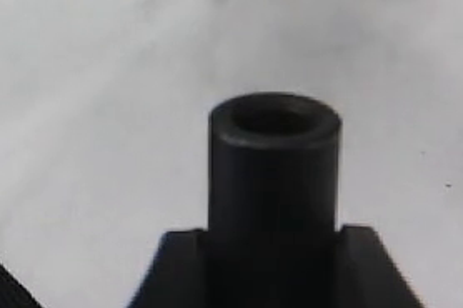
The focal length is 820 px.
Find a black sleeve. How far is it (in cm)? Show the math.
Position in the image: (272, 205)
Endpoints: (208, 230), (337, 232)
Span in pixels = sqrt((337 - 208)^2 + (232 - 230)^2) = 129 px
True span: about 1.7 cm
Depth = focal length * true span / span in pixels = 820 * 1.7 / 129 = 10.8 cm
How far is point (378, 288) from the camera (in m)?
0.096
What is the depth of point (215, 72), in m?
0.430
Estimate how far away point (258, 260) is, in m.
0.106
